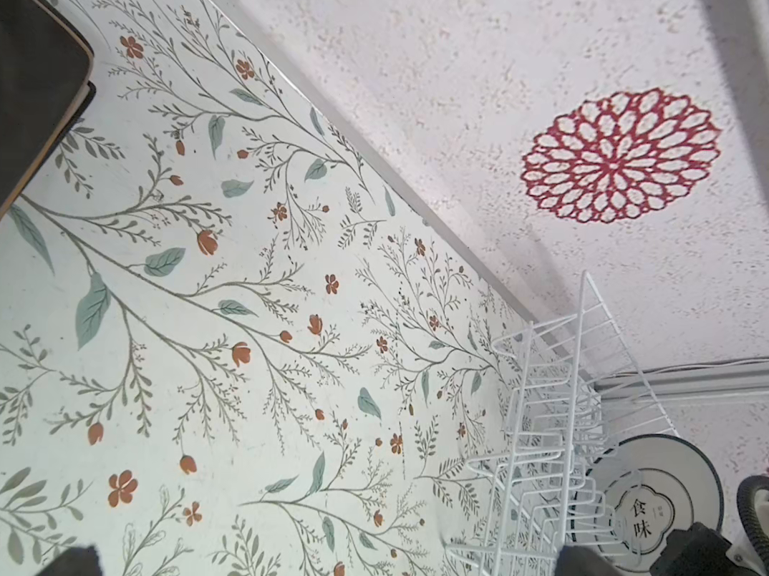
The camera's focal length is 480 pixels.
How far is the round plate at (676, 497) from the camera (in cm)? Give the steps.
Real size ~ 12.4 cm
Opposite edges: (624, 535), (703, 453)
Size in the image = sqrt((703 - 624)**2 + (535 - 453)**2) = 114 px
Depth = focal length * real size / size in the image = 480 * 12.4 / 114 = 52.2 cm
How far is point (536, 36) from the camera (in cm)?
39.8
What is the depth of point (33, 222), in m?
0.26
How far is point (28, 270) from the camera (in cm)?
25.0
